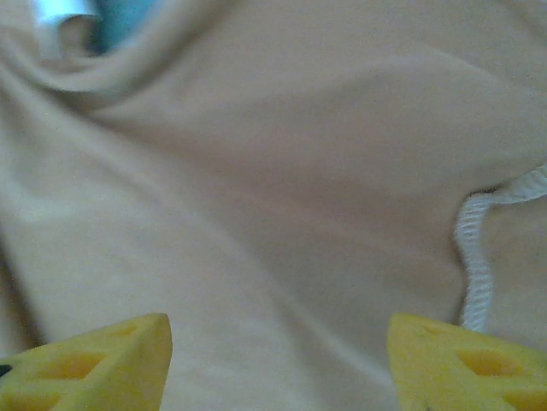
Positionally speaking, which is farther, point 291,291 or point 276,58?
point 291,291

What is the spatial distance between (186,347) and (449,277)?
4.87 inches

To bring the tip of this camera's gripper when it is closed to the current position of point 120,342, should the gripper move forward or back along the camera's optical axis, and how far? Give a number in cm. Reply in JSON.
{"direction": "back", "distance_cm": 2.1}

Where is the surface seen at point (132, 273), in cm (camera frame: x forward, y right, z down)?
(16.1, -7.0, 3.4)

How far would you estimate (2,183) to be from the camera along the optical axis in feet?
0.559

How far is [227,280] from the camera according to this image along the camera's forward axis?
0.481ft

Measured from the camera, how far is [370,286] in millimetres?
129

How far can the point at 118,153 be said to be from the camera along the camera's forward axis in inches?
5.72

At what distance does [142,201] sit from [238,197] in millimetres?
47

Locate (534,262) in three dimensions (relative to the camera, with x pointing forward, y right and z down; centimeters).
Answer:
(11.0, 8.6, 2.0)

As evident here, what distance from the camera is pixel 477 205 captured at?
0.111m

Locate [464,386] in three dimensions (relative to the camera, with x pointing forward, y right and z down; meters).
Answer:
(0.057, 0.032, 0.032)

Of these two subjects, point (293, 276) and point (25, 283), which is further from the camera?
point (25, 283)

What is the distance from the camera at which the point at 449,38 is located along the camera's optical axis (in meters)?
0.101

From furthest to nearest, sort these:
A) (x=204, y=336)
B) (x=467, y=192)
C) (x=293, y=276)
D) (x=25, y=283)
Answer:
(x=25, y=283), (x=204, y=336), (x=293, y=276), (x=467, y=192)

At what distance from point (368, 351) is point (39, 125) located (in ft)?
0.583

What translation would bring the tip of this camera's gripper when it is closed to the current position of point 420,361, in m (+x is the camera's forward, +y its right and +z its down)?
(-0.020, 0.031, 0.000)

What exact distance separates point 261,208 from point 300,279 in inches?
1.30

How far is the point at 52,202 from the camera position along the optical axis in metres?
0.164

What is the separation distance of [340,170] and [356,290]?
1.88 inches

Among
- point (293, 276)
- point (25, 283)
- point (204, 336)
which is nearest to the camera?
point (293, 276)

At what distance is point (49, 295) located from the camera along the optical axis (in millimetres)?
183

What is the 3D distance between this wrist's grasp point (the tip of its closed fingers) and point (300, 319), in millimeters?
51

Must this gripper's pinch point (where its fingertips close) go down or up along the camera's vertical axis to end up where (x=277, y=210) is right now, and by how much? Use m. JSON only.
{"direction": "up", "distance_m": 0.032}

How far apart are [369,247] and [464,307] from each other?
0.040m

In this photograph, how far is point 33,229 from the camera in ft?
0.567

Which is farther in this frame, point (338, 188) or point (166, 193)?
point (166, 193)
